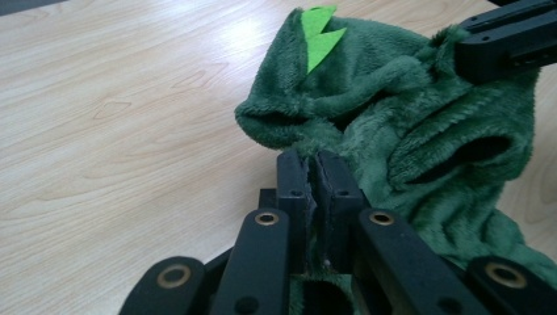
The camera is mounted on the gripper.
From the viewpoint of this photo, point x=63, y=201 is 0.194 m away.
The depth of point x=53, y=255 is 0.175 m.
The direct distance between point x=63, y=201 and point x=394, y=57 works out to 0.229 m.
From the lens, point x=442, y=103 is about 0.139 m away.
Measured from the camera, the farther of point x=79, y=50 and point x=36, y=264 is point x=79, y=50.
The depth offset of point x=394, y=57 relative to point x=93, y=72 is -0.113 m.
